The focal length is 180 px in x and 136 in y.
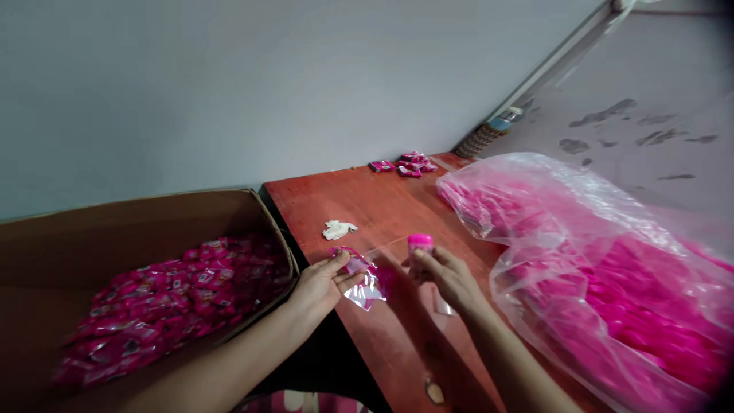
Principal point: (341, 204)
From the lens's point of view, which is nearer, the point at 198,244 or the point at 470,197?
the point at 470,197

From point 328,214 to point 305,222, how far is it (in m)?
0.06

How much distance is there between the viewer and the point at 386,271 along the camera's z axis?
0.34m

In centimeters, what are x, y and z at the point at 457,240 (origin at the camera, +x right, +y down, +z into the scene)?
(27.8, 11.3, 42.7)

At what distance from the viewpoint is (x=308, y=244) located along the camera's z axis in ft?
1.18

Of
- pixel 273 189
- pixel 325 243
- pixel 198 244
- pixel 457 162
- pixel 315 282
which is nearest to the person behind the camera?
pixel 315 282

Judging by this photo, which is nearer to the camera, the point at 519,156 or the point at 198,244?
the point at 519,156

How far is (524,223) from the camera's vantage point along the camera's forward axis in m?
0.41

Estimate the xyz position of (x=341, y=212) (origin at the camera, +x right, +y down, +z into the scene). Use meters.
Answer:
(0.000, 0.025, 0.432)

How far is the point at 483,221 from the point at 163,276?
93.1 cm

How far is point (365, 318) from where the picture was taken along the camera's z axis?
284mm

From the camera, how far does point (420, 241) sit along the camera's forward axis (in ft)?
0.98

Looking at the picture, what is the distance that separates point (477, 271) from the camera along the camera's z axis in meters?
0.39

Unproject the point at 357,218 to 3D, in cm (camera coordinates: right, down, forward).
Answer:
(4.0, 4.3, 42.9)

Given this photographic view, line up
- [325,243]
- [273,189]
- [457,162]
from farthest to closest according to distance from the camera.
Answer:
[457,162]
[273,189]
[325,243]

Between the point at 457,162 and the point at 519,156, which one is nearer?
the point at 519,156

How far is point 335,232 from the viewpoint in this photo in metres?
0.38

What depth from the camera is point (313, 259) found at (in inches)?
13.22

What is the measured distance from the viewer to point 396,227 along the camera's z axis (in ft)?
1.41

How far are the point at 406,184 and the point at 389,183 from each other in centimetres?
6.0

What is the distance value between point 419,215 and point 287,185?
1.187 feet

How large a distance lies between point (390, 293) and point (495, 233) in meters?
0.32

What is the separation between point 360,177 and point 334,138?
73.5cm
